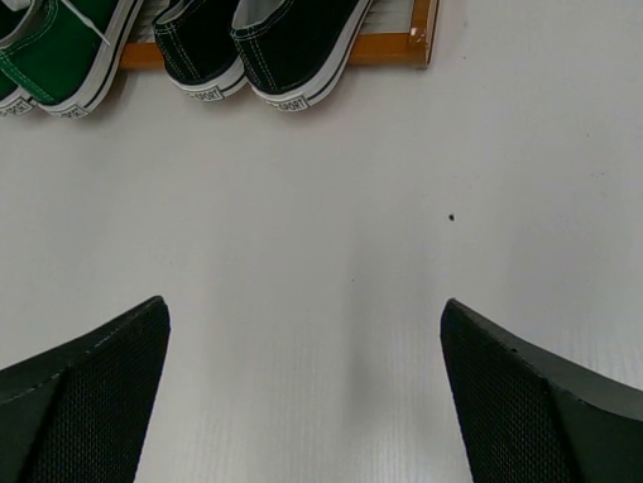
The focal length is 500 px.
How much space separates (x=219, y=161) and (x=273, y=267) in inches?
3.95

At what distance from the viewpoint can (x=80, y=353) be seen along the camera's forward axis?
9.8cm

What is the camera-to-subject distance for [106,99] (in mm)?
437

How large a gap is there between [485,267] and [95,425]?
0.259 m

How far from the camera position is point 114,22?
40.2 cm

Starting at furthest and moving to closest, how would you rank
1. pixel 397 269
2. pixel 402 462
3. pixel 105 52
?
pixel 105 52 > pixel 397 269 > pixel 402 462

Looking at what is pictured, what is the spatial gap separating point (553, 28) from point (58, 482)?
379 millimetres

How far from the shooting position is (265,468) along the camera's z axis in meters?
0.313

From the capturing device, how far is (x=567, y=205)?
12.09 inches

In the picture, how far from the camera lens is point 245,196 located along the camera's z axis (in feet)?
1.216

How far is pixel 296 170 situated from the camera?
365mm

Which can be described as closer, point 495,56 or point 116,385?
point 116,385

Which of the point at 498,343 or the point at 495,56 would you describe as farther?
the point at 495,56

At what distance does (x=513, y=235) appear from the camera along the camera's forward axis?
1.020 feet

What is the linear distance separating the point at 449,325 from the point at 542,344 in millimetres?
176

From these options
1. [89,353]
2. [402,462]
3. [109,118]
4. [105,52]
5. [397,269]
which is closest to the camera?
[89,353]

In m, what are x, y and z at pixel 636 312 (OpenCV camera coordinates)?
(0.179, 0.041, 0.281)

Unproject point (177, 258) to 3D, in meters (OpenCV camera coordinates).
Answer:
(-0.109, 0.013, 0.372)

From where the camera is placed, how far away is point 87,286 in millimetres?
388

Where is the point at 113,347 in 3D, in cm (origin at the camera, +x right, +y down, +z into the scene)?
(-4.6, 2.3, 10.7)

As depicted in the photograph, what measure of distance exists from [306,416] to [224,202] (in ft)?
0.545

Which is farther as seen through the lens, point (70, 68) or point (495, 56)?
point (70, 68)

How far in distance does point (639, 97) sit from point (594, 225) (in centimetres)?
8.9
